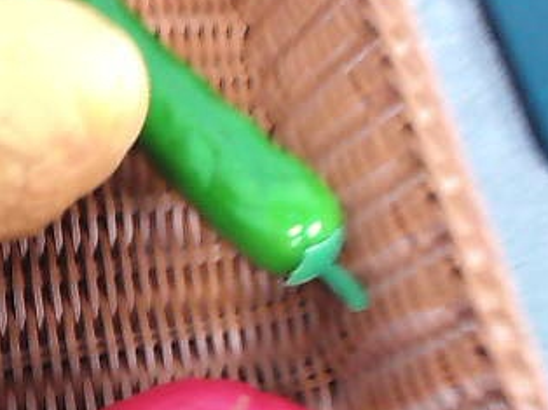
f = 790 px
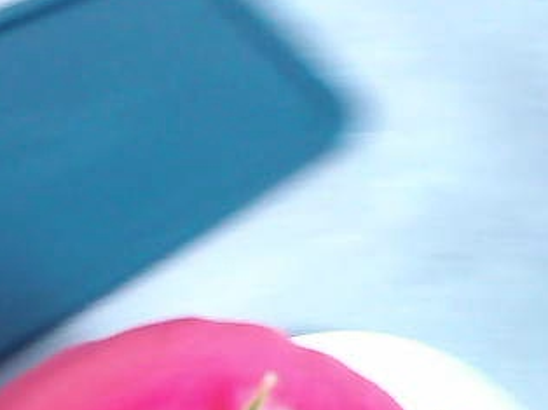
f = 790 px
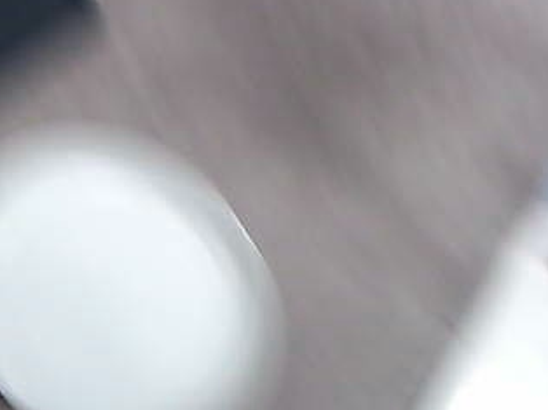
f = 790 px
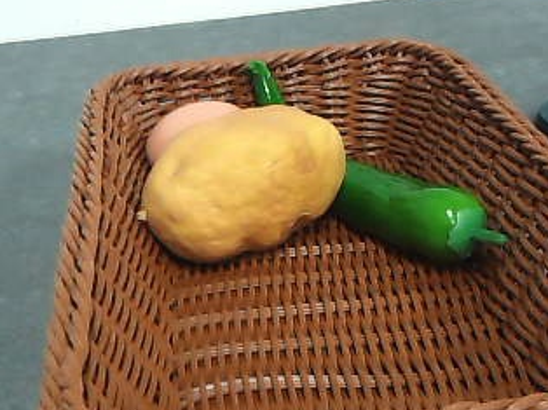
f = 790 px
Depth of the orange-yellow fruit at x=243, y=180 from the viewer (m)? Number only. 0.329
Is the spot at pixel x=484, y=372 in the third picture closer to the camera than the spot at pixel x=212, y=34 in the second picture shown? No
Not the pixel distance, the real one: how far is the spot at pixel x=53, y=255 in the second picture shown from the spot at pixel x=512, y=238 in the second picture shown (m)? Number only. 0.233
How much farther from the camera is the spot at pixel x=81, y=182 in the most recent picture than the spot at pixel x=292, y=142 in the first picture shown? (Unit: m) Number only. 0.061
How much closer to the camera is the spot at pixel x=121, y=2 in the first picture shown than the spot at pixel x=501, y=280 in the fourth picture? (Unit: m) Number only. 0.076
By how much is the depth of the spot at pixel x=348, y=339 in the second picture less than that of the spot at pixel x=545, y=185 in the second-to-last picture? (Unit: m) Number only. 0.306
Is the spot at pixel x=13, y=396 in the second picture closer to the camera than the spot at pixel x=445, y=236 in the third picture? Yes
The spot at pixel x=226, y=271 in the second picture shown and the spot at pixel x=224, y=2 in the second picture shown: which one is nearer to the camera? spot at pixel x=226, y=271 in the second picture shown
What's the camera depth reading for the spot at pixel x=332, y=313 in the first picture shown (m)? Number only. 0.239
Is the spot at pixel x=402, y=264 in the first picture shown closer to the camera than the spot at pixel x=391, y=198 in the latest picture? Yes
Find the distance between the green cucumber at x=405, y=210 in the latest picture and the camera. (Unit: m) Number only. 0.341
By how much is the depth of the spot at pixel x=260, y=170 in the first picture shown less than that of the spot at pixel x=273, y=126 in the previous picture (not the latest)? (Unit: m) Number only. 0.370
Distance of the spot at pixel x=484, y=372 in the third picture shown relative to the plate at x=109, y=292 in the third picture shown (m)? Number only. 0.252
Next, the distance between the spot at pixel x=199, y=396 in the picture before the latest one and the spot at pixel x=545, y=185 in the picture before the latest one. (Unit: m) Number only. 0.354
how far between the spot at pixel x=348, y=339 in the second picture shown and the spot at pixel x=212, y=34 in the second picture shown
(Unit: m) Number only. 0.194
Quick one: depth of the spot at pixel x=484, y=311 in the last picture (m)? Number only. 0.323
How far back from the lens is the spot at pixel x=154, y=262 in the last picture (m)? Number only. 0.337
